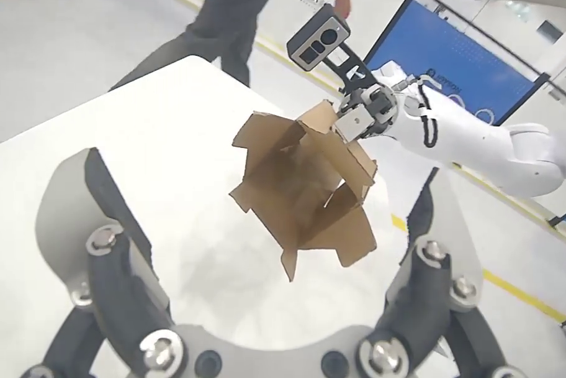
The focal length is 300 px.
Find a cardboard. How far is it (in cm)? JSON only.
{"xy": [306, 184], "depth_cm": 32.2}
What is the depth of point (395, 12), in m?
2.669
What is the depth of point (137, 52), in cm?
181.5
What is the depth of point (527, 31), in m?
4.482
